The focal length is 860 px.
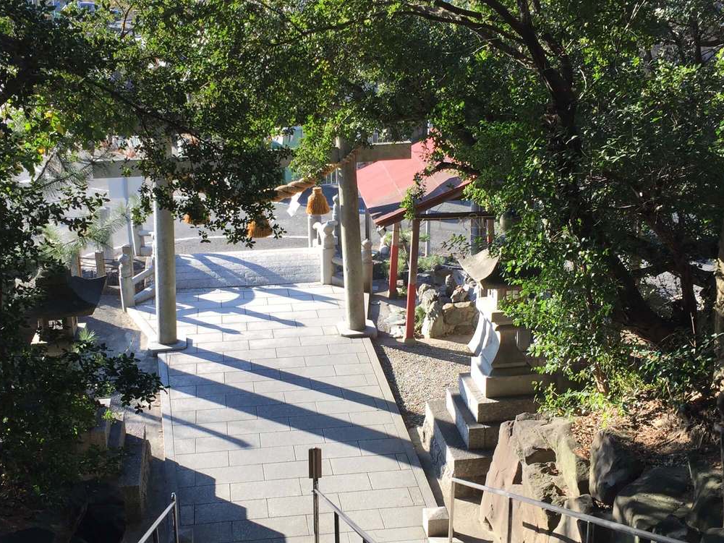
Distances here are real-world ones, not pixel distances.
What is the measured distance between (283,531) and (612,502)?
4123mm

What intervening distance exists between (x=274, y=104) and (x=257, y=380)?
5690mm

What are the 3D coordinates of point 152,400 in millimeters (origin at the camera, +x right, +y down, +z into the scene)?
(-1507, 930, 6056)

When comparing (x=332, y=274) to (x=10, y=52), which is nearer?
(x=10, y=52)

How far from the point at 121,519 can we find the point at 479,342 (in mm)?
5259

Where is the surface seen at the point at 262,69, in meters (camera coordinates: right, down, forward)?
(-0.86, -1.72, 7.36)

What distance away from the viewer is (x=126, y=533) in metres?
8.23

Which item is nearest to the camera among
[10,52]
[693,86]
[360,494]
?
[10,52]

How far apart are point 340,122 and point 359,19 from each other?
1510mm

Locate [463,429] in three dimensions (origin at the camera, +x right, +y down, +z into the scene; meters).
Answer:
(1.16, 1.82, 9.86)

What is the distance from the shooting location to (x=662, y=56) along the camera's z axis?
9.84 m

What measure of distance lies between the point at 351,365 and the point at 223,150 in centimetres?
738

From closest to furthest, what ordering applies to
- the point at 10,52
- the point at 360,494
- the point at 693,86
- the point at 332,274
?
the point at 10,52 → the point at 693,86 → the point at 360,494 → the point at 332,274

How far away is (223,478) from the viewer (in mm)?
9834

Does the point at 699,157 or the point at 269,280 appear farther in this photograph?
the point at 269,280

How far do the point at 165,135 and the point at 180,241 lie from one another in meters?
15.1

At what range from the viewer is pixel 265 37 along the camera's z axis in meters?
7.45

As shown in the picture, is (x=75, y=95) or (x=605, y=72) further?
(x=605, y=72)

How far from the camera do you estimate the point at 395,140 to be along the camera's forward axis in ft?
32.8

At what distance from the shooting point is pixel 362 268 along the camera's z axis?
14.6 m

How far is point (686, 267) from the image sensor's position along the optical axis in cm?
687

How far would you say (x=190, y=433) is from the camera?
10800 millimetres

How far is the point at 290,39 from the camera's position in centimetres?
756
